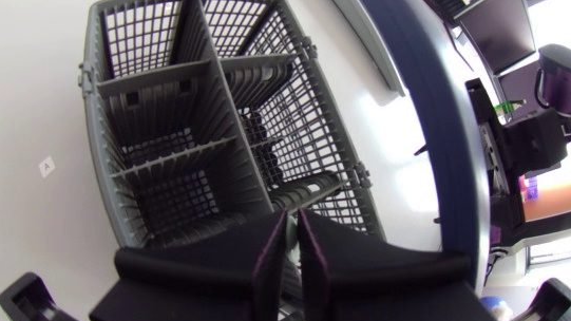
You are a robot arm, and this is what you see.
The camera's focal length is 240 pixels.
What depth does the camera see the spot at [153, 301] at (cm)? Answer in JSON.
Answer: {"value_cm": 3.3}
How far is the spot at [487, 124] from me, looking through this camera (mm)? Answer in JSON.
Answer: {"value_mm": 167}
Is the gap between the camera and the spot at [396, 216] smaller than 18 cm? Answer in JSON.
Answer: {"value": false}
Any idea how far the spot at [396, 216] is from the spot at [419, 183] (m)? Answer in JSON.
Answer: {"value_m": 0.107}
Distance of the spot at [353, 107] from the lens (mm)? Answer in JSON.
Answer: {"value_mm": 352}
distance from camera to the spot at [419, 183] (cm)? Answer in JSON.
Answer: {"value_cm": 40.8}
